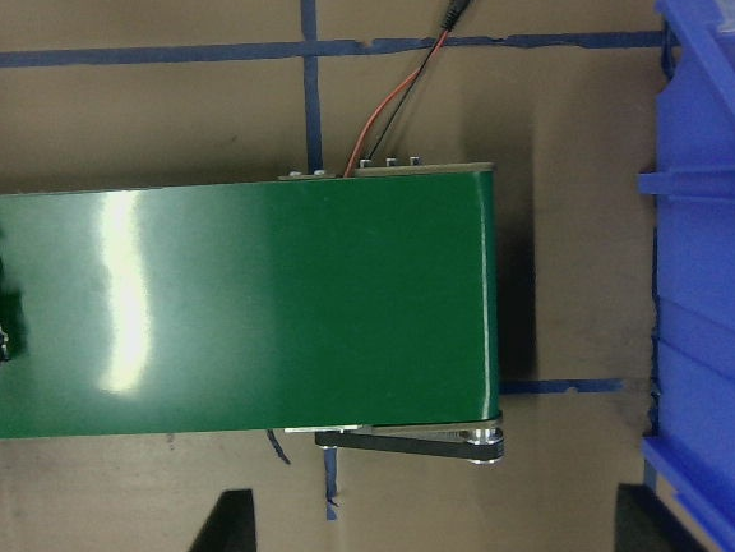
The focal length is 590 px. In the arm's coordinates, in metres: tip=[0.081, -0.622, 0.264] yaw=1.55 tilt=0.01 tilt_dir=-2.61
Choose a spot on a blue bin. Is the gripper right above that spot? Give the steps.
Blue bin: at (715, 183)
Going straight down, the gripper lands at: (410, 348)
Gap right in the image: about 0.160 m
Gap up in the image: about 0.092 m
Image right, in the arm's axes = (cos(yaw), sin(yaw)) = (cos(1.55), sin(1.55)) = (0.021, 1.000)
Image up, in the arm's axes = (-sin(yaw), cos(yaw)) = (-1.000, 0.021)
Move = gap right * image right + gap up * image up = 0.160 * (0.021, 1.000) + 0.092 * (-1.000, 0.021) = (-0.089, 0.162) m
Goal = tip + move = (0.081, -0.622) + (-0.089, 0.162) = (-0.008, -0.460) m
Distance to move = sqrt((-0.089)^2 + 0.162^2) = 0.185 m
Lined up (within 0.02 m)? 0.185 >= 0.02, so no
